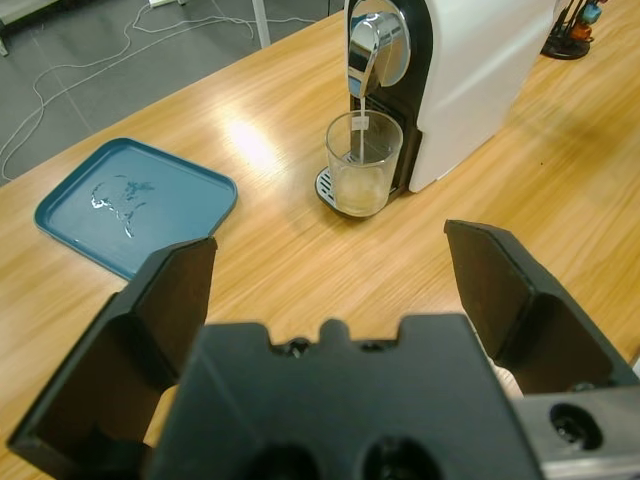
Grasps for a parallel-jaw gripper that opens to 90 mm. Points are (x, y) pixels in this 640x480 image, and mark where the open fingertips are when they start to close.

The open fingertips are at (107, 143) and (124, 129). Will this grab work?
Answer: No

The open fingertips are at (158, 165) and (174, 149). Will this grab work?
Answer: Yes

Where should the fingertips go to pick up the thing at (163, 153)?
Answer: [[152, 169], [176, 144]]

